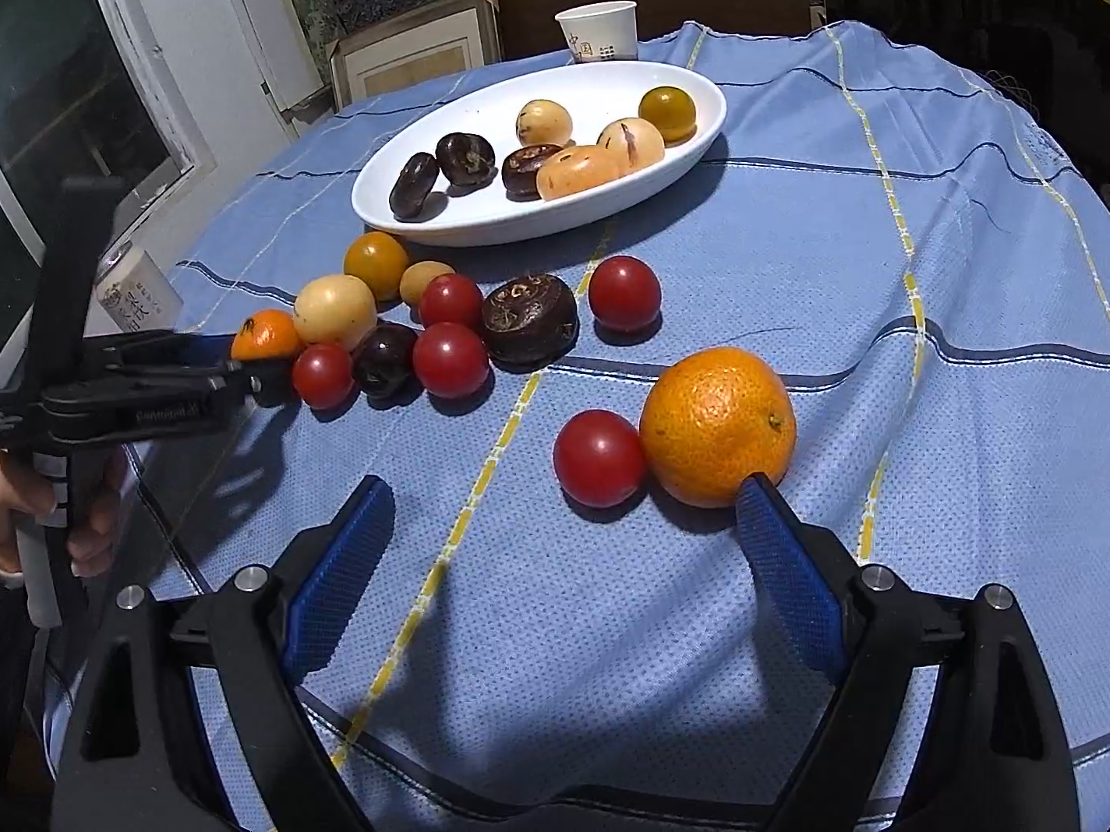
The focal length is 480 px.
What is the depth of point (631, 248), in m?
0.232
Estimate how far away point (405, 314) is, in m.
0.239
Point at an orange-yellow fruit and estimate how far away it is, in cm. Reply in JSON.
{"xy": [718, 415], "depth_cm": 11.7}
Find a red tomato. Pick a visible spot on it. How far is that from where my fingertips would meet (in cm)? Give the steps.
Where the fingertips would meet: at (571, 482), depth ≈ 12.9 cm
Red tomato: at (596, 457), depth ≈ 13.6 cm
Forward = object depth − fingertip depth = 13.6 − 12.9 = 0.7 cm
Right of the fingertips ≈ 0.7 cm
Down from the fingertips ≈ -0.5 cm
Total distance = √(forward² + right² + down²) = √(0.7² + 0.7² + (-0.5)²) = 1.1 cm
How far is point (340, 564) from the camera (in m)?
0.080
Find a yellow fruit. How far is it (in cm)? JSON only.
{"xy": [376, 256], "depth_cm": 23.0}
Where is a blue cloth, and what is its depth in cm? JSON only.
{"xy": [584, 675], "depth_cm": 11.0}
